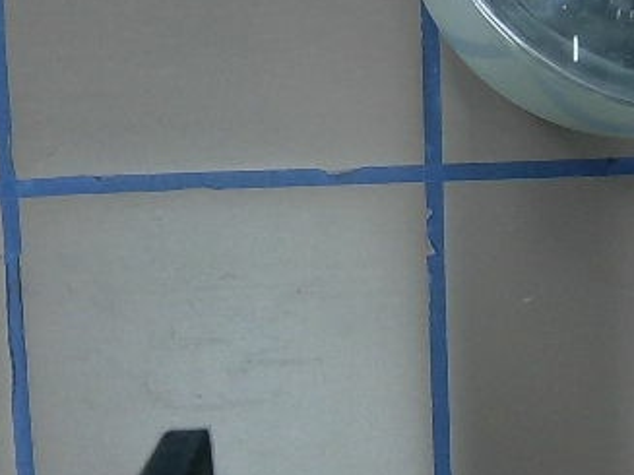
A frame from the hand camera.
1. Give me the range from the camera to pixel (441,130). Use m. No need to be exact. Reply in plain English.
Pixel (441,130) sits 0.50 metres from the camera.
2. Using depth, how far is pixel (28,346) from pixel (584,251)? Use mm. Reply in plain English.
The vector from pixel (28,346) to pixel (584,251) has a length of 315 millimetres.
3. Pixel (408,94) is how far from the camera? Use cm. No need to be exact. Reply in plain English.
Pixel (408,94) appears at a camera distance of 50 centimetres.
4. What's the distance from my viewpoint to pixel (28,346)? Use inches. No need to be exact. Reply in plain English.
In this image, the depth of pixel (28,346) is roughly 20 inches.
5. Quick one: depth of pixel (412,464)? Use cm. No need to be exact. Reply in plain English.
Pixel (412,464) sits 50 centimetres from the camera.
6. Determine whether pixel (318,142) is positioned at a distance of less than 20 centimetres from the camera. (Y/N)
N.
